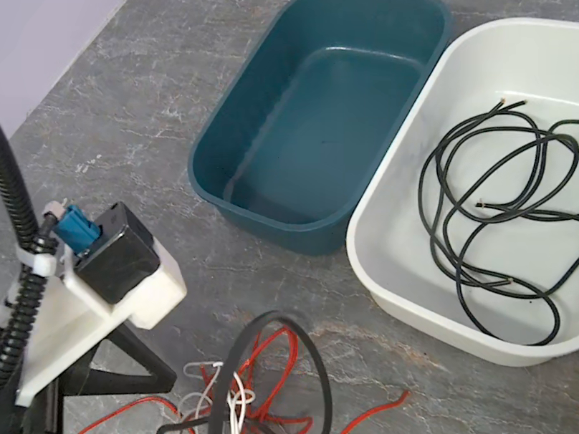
1. Depth ordering question: the point at (550, 384) in front of the point at (89, 123) relative to the camera? Return JSON.
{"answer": true}
2. Give the depth of the point at (567, 221) relative to the camera. [cm] Return JSON.
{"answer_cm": 40.1}
3. Which sits closer to the camera, the point at (17, 87) or the point at (221, 306), in this frame? Return JSON.
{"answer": "point at (221, 306)"}
4. Could you estimate how far the point at (391, 208) is from the camera? [cm] Return JSON.
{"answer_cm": 41.4}
